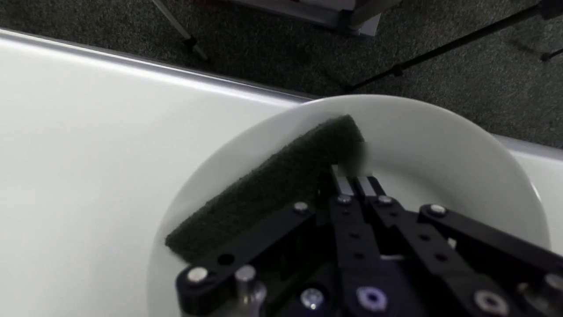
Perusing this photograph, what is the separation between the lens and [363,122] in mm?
168

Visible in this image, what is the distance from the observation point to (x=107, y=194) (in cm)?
18.3

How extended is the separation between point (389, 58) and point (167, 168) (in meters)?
1.001

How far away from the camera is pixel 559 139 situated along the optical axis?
3.600 ft

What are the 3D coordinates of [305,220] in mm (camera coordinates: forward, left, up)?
(116, -11, -24)

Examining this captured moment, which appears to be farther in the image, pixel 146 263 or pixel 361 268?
pixel 146 263

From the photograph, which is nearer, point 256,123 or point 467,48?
point 256,123

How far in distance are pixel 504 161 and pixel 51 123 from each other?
0.259 m

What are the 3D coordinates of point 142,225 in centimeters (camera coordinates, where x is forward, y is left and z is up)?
(18.8, 8.4, -4.2)

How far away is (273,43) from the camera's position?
3.239ft

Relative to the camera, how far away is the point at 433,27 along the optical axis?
99.4cm

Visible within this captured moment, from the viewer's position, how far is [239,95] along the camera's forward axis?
173 millimetres

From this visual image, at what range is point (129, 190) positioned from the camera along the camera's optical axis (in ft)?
0.601

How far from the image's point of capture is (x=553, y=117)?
1078 millimetres

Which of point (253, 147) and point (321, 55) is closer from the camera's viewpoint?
point (253, 147)

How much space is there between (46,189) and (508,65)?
130.4 cm

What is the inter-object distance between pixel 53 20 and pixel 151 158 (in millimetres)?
1087
